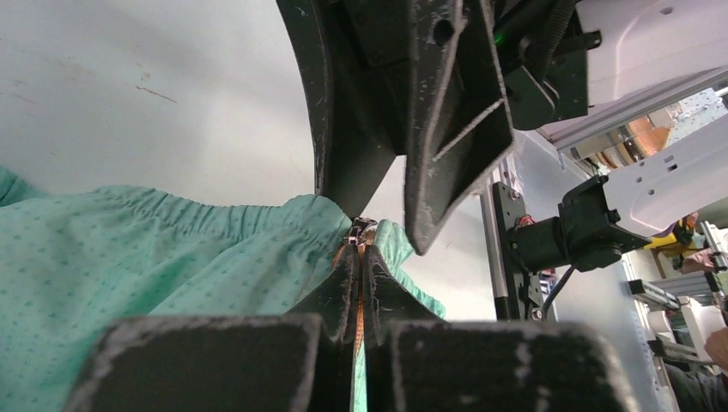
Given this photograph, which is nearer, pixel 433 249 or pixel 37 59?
pixel 37 59

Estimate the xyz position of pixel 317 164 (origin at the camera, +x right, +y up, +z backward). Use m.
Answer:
(-0.021, 0.018, -0.159)

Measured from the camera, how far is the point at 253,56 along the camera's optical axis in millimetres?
322

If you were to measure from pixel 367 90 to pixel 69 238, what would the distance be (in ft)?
0.507

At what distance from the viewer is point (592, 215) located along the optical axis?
0.394 metres

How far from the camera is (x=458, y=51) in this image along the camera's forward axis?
14.7 centimetres

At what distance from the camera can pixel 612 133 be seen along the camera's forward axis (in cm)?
75.3

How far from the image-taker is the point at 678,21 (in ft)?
0.715

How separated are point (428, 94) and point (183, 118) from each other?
204mm

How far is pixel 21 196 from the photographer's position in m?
0.188

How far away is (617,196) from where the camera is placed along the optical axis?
1.225 ft

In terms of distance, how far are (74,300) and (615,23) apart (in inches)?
12.94

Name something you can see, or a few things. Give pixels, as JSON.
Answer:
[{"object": "orange zipper", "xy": [360, 300]}]

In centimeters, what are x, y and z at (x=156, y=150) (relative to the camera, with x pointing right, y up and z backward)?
(-13.8, 3.7, -24.2)

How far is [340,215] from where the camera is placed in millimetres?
155

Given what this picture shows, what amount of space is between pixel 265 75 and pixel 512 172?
40.8cm

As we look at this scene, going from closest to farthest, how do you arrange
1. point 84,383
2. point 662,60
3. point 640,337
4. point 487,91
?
point 84,383 < point 487,91 < point 662,60 < point 640,337

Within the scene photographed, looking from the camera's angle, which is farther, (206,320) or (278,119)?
(278,119)
